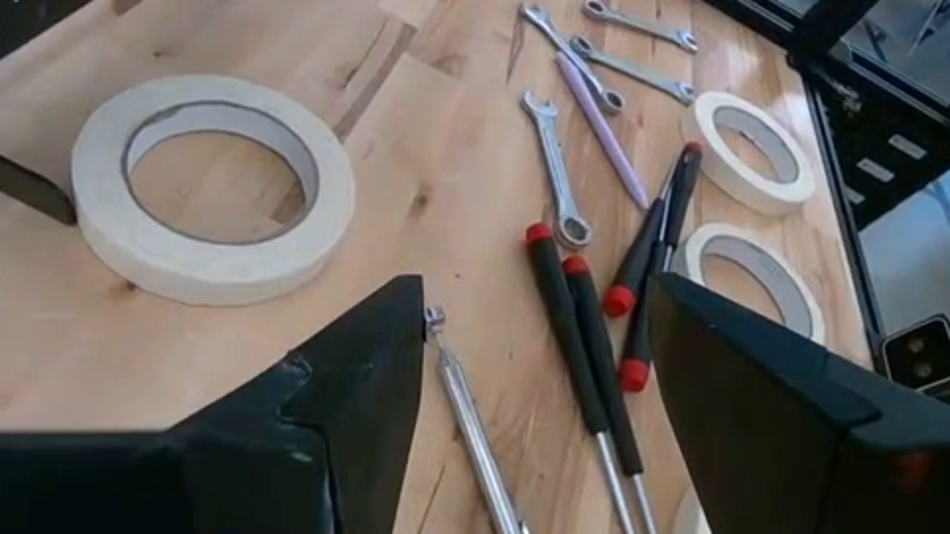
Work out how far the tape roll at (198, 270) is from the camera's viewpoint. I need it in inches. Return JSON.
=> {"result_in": 9.5}
